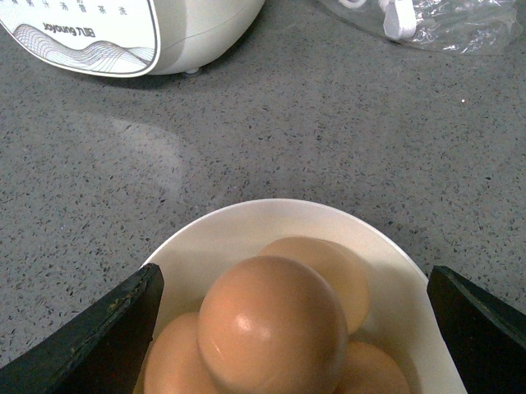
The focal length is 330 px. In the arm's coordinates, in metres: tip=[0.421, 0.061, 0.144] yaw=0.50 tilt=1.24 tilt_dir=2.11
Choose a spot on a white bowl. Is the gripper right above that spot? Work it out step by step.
White bowl: at (228, 235)
Spot straight below the gripper: (289, 274)
Offset right in the picture ≈ -0.025 m
Offset up in the picture ≈ 0.033 m
Picture right, in the arm's axes = (cos(yaw), sin(yaw)) = (cos(0.50), sin(0.50)) = (0.878, 0.479)
Picture up, in the arm's axes = (-sin(yaw), cos(yaw)) = (-0.479, 0.878)
Move = offset right × picture right + offset up × picture up = -0.025 × (0.878, 0.479) + 0.033 × (-0.479, 0.878) = (-0.038, 0.017) m
Target = tip + move = (0.421, 0.061) + (-0.038, 0.017) = (0.383, 0.078) m
Distance to move = √((-0.038)² + 0.017²) = 0.042 m
Lined up (within 0.02 m)? 0.042 ≥ 0.02, so no
